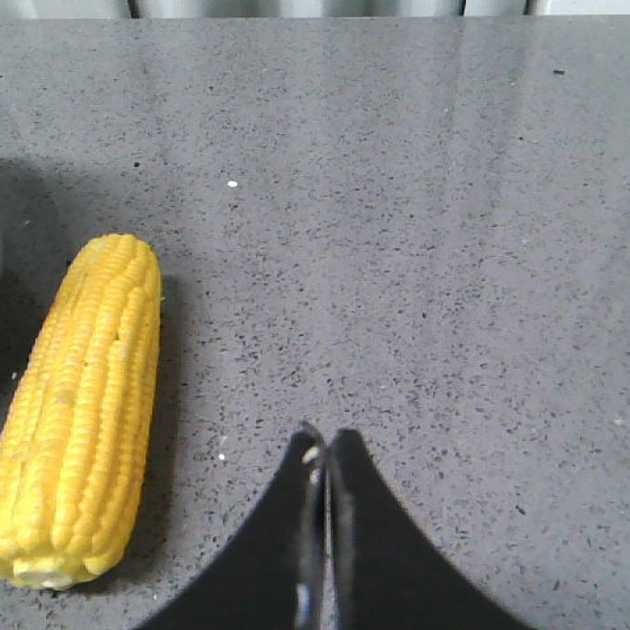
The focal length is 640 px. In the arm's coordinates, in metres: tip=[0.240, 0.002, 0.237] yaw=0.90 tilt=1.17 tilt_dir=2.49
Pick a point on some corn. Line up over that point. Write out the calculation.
Corn: at (78, 407)
Going straight down, the gripper lands: below the image
Gap right in the image ≈ -0.089 m
Gap up in the image ≈ 0.077 m
Image right, in the arm's axes = (cos(yaw), sin(yaw)) = (cos(0.90), sin(0.90)) = (0.622, 0.783)
Image up, in the arm's axes = (-sin(yaw), cos(yaw)) = (-0.783, 0.622)
Move = gap right * image right + gap up * image up = -0.089 * (0.622, 0.783) + 0.077 * (-0.783, 0.622) = (-0.116, -0.022) m
Target = tip + move = (0.240, 0.002) + (-0.116, -0.022) = (0.124, -0.020) m
Length of the move = sqrt((-0.116)^2 + (-0.022)^2) = 0.118 m
Lined up to begin with (within 0.02 m)? 0.118 >= 0.02, so no
